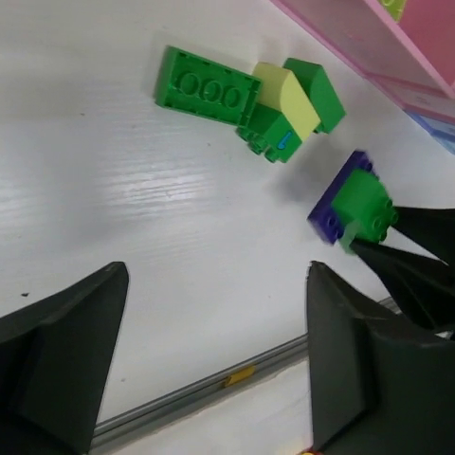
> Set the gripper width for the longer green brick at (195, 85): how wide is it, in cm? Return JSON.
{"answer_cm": 3.1}
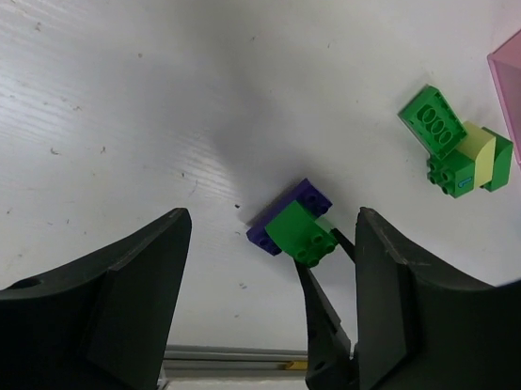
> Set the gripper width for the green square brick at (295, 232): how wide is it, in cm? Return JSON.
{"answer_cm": 3.0}
